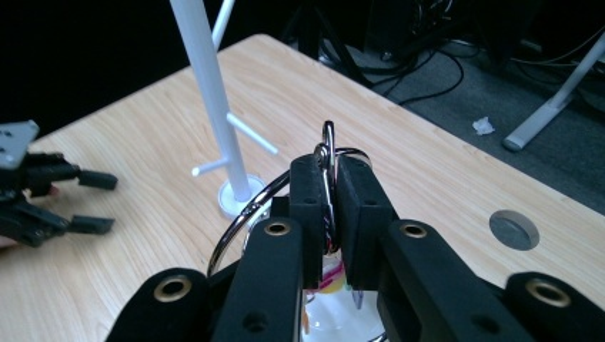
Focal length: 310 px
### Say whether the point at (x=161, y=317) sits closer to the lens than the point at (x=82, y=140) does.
Yes

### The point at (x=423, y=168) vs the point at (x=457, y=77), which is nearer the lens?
The point at (x=423, y=168)

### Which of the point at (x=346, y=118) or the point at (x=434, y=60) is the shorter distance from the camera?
The point at (x=346, y=118)

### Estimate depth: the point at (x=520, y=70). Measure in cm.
About 156.9 cm

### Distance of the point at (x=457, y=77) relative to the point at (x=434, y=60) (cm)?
About 17.2 cm

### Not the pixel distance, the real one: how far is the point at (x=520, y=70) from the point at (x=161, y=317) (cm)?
About 197.0 cm

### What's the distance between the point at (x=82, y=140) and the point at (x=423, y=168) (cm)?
About 48.2 cm

